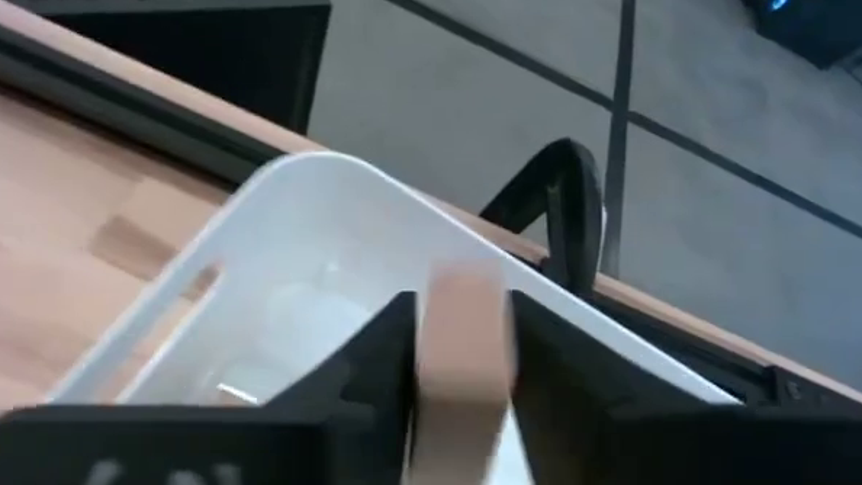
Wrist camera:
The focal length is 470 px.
<question>Should the end effector go left or right so it's aligned with the white tray at (308, 208)?</question>
<answer>left</answer>
<question>Quick check: fingertips to the white tray at (308, 208), along the approach axis, how far? No need to be exact.</question>
<answer>44 millimeters</answer>
<question>How big is the gap between the gripper tips and the plain wood block at (465, 333)? No need to be exact.</question>
<answer>25 millimeters</answer>
<question>on the wrist cam picture how far up or down is the white tray at (308, 208) from where the fingers aim
No need to be exact.</question>
<answer>up 11 millimeters</answer>
